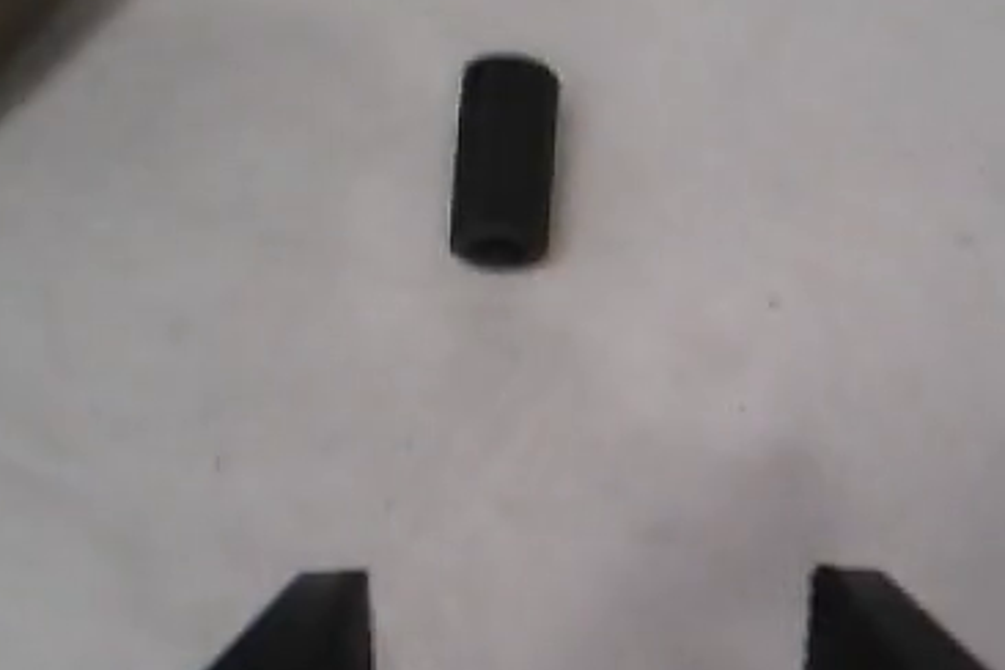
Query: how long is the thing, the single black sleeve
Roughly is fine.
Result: 0.04 m
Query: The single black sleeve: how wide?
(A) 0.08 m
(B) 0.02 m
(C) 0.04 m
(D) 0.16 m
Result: B
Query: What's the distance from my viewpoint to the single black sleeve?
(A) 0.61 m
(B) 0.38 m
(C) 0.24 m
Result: C
